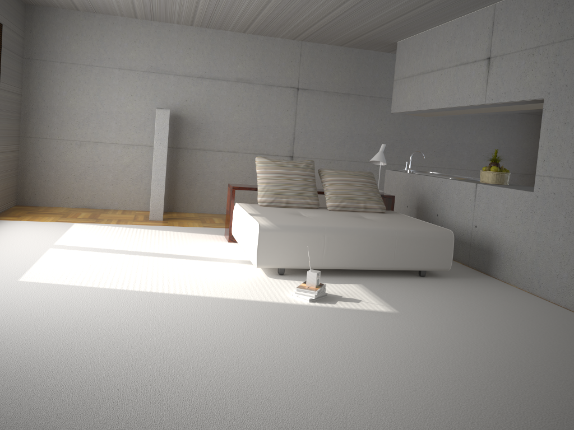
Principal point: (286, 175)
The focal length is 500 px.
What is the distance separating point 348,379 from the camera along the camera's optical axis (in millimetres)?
2786

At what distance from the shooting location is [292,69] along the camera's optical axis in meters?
8.75

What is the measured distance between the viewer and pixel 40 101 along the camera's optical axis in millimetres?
7804

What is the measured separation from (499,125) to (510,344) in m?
7.20

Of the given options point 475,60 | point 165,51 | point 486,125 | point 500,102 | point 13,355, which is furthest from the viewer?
point 486,125

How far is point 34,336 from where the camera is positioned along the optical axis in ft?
9.92

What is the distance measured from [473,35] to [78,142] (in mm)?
6097

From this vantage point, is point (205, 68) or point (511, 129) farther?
point (511, 129)

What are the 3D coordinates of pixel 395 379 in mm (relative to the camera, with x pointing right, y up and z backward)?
(622, -1171, -2841)

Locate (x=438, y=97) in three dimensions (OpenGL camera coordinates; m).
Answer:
(2.11, 1.08, -6.90)

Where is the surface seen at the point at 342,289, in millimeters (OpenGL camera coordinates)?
(512, -1055, -4591)

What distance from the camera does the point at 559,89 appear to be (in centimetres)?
479

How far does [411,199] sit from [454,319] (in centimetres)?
360

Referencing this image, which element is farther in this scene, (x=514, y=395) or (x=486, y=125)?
(x=486, y=125)

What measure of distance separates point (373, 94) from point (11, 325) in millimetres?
7295

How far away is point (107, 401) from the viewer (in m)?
2.37

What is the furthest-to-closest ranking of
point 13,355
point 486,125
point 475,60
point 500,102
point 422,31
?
point 486,125
point 422,31
point 475,60
point 500,102
point 13,355

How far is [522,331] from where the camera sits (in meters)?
3.82

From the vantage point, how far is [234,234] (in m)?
6.06

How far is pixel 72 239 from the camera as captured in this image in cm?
573

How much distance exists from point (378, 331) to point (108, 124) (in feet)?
19.9

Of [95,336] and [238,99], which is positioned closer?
[95,336]

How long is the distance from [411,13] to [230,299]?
4.53 meters
